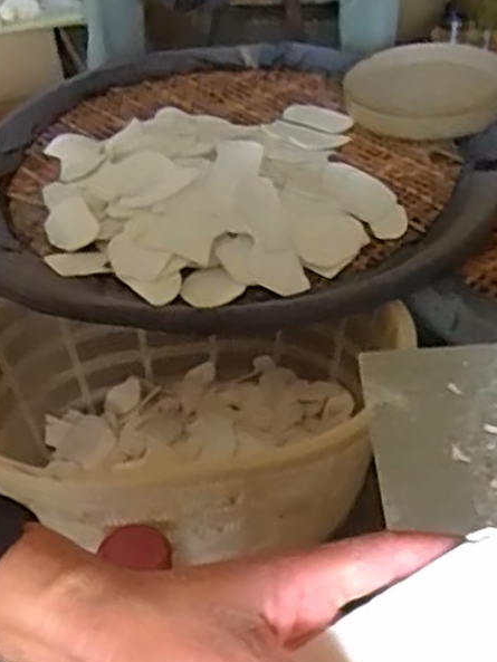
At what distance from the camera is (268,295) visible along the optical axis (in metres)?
1.126

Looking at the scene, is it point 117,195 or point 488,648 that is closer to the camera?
point 488,648

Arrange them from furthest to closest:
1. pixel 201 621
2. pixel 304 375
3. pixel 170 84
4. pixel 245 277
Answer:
1. pixel 170 84
2. pixel 304 375
3. pixel 245 277
4. pixel 201 621

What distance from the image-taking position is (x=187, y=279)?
116.1 cm

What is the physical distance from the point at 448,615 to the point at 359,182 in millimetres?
1114

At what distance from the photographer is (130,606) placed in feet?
0.976

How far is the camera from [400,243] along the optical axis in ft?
3.974

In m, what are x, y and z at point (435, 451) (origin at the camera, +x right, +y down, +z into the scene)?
(0.118, 0.076, 0.514)

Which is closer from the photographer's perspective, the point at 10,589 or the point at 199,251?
the point at 10,589

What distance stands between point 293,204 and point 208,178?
13.4 centimetres

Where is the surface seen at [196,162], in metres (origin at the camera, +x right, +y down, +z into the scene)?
(-0.079, -0.259, 1.292)

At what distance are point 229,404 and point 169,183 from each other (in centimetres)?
34.0

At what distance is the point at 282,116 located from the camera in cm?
156.5

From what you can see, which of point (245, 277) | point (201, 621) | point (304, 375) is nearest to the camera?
point (201, 621)

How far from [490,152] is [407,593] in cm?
119.4

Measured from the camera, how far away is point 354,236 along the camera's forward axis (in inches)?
47.98

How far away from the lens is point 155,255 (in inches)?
45.50

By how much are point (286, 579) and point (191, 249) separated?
0.920 metres

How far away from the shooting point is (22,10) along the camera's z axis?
7.353 ft

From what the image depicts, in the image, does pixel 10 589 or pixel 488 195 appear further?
pixel 488 195

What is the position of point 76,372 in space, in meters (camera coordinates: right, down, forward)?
(-0.264, 0.064, 1.304)

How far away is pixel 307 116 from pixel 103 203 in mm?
498

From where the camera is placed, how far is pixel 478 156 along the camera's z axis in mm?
1368
